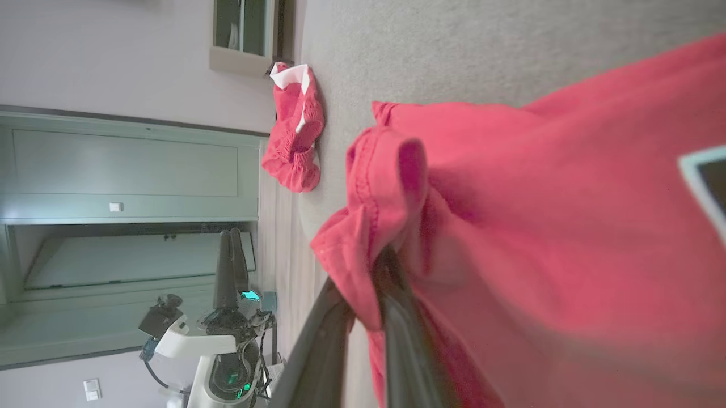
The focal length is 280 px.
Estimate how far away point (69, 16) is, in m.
1.496
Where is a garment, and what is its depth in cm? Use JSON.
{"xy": [288, 159], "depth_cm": 41.7}
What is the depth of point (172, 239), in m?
2.296
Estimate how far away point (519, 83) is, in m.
0.131
